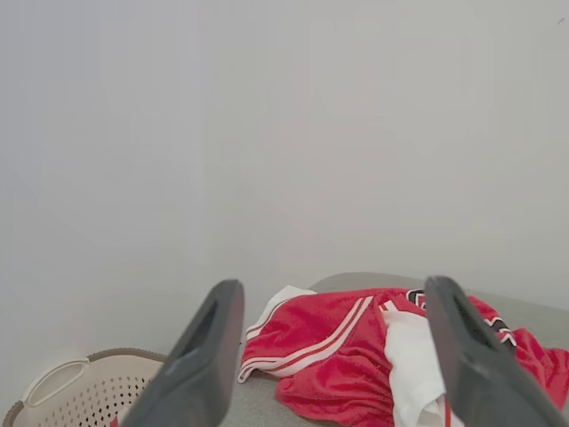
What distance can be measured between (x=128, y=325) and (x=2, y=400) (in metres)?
0.225

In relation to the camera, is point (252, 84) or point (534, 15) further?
point (252, 84)

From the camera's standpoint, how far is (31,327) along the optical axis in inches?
26.50

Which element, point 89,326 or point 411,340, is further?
point 89,326

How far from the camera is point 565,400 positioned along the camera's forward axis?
341mm

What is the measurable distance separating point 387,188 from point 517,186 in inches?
7.69

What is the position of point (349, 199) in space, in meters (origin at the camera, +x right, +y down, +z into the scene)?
(0.109, -0.023, 0.760)

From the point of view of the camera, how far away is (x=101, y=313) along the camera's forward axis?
0.780m

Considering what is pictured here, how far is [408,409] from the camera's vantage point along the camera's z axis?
0.278m

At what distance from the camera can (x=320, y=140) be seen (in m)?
0.758

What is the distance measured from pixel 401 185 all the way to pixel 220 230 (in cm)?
37.6

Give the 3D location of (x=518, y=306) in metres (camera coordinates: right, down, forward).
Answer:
(0.273, 0.110, 0.506)

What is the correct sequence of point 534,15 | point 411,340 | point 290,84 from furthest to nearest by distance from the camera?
1. point 290,84
2. point 534,15
3. point 411,340

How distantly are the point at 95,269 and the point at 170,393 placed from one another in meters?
0.740

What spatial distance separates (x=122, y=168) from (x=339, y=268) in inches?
15.60

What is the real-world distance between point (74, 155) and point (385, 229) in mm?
483

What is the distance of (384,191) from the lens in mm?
727

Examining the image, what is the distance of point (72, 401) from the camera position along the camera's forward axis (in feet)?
2.390

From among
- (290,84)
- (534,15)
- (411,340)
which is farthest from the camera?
(290,84)

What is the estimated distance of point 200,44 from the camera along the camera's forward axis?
0.822 m

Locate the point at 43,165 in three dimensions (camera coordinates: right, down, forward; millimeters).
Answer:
(-325, -64, 652)

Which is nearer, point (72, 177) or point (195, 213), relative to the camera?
point (72, 177)

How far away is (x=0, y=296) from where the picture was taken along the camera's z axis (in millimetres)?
630
